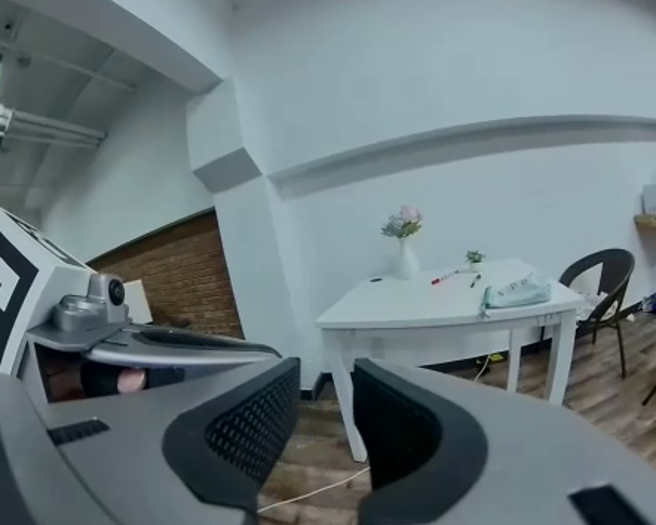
Of the point at <282, 238> and the red pen at <447, 276>, which sits deeper in the scene? the point at <282, 238>
Can you see whether the pouch at <517, 292> or the point at <499, 275> is farther from the camera? the point at <499, 275>
Camera distance of the point at <376, 168>? ~124 cm
